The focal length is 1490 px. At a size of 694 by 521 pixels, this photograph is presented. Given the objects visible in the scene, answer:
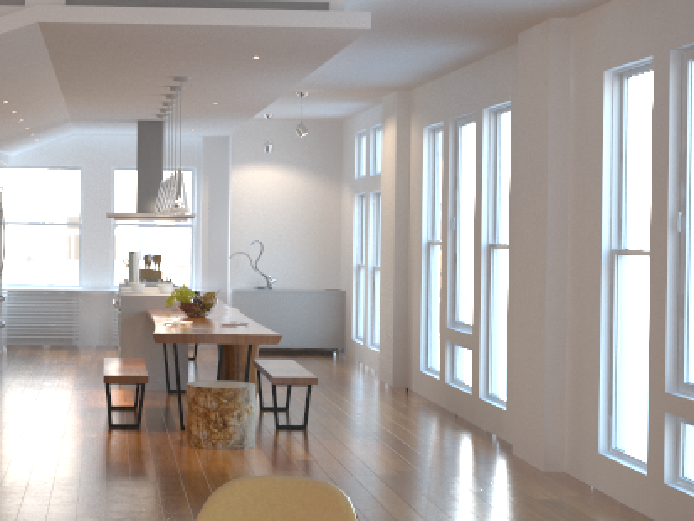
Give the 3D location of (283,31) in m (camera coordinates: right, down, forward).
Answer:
(-0.35, -1.27, 8.24)

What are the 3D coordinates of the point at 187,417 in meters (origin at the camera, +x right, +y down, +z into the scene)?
(-1.05, 1.03, 9.73)

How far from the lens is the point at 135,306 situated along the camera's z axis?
42.6 feet

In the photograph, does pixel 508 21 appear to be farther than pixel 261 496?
Yes

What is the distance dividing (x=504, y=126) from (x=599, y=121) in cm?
243

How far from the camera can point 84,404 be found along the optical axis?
38.9 ft

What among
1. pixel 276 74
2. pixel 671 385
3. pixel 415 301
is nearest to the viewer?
pixel 671 385

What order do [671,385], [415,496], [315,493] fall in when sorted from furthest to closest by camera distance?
[415,496], [671,385], [315,493]

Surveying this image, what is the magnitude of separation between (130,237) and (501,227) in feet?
25.6

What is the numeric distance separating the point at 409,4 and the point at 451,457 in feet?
9.56

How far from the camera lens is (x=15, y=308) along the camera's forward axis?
1746cm

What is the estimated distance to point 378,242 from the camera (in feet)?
51.7

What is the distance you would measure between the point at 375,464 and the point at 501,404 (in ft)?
5.94

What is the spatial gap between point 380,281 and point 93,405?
3.66 metres

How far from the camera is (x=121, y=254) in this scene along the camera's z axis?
17.9 metres

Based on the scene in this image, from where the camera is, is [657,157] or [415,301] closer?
[657,157]

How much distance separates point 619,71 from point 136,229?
1032cm

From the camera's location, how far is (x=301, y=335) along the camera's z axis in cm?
1716

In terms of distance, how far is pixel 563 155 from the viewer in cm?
909

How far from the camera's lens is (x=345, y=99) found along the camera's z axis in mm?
14713

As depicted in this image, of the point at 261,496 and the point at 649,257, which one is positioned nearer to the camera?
the point at 261,496

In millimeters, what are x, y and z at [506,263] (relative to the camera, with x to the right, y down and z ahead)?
(1116, 16, 10739)

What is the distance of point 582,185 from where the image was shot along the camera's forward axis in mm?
8840
